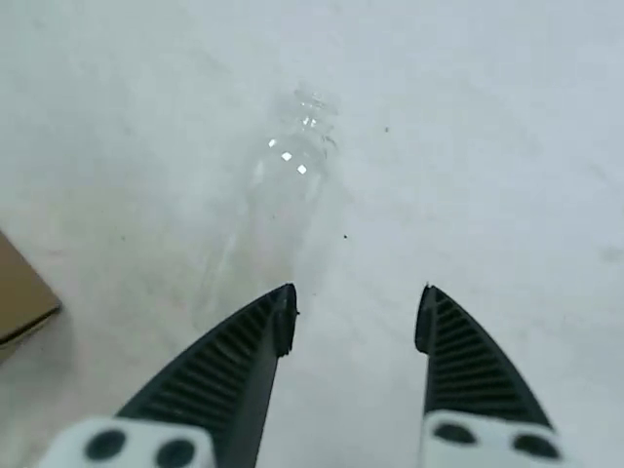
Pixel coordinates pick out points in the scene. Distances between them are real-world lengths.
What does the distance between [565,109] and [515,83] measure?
0.02 metres

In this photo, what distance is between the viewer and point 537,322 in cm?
20.8

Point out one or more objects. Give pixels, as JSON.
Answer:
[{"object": "clear bottle", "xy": [293, 166]}]

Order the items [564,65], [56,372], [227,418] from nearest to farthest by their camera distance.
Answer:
1. [227,418]
2. [564,65]
3. [56,372]

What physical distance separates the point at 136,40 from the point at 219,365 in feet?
0.54

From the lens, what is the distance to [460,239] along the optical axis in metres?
0.20

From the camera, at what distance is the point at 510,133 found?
189 millimetres

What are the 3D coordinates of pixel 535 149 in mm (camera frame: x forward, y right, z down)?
(189, 93, -36)

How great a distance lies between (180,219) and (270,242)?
0.05 m

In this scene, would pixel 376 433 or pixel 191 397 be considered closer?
pixel 191 397

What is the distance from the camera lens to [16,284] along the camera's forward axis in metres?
0.22

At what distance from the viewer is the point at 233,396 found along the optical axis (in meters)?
0.09

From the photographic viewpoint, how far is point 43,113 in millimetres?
211

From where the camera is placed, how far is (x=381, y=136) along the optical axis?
195mm

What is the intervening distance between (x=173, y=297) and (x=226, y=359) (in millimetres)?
138

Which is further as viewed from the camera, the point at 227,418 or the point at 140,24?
the point at 140,24

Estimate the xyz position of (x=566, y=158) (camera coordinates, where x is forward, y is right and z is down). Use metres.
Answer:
(0.189, 0.106, -0.033)

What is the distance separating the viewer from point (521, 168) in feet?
0.63
